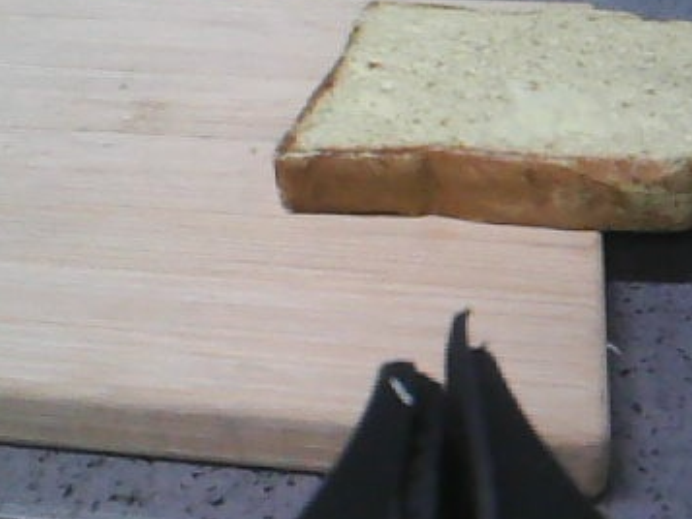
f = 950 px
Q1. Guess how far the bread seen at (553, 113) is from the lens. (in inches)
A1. Roughly 10.2in.

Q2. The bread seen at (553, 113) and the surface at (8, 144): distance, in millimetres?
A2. Looks like 162mm.

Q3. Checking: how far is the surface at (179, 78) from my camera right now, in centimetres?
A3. The surface at (179, 78) sits about 33.0cm away.

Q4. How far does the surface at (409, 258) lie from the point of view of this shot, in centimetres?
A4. 23.6cm from the camera.

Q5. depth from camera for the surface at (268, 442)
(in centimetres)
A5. That's 19.9cm.

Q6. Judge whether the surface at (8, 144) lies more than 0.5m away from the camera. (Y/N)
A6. N

